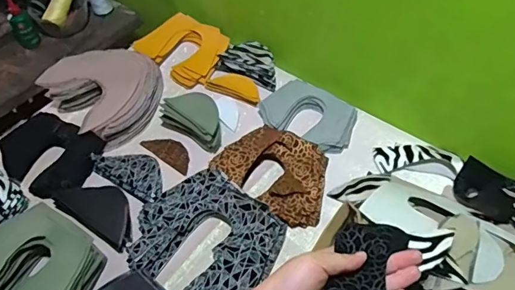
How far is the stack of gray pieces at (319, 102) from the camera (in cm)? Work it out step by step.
Edge pixels: (259, 102), (348, 144)
Physical size: about 17.0 cm
Size in pixels = sqrt((348 - 259)^2 + (144 - 102)^2) = 98 px
Focal length: about 460 px
Distance from the camera = focal length * physical size / size in pixels = 460 * 17.0 / 98 = 79.8 cm
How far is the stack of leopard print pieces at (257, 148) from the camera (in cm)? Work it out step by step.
Edge pixels: (219, 151), (318, 222)
Physical size: about 19.0 cm
Size in pixels = sqrt((318 - 219)^2 + (222 - 151)^2) = 122 px
Distance from the camera = focal length * physical size / size in pixels = 460 * 19.0 / 122 = 71.6 cm
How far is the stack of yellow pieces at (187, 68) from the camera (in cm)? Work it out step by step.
Edge pixels: (152, 30), (209, 75)
Physical size: about 14.7 cm
Size in pixels = sqrt((209 - 152)^2 + (75 - 30)^2) = 73 px
Distance from the camera = focal length * physical size / size in pixels = 460 * 14.7 / 73 = 92.6 cm
